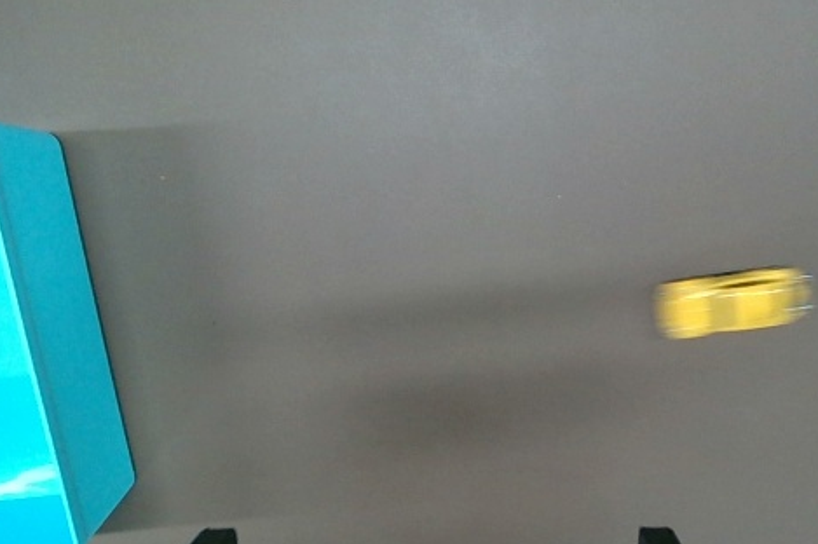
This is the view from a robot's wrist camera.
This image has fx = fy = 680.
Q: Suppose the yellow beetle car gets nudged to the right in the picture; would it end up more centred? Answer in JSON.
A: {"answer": "no"}
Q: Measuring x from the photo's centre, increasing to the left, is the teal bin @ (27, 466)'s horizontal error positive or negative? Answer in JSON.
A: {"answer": "positive"}
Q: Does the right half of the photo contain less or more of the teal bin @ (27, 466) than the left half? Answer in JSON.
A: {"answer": "less"}
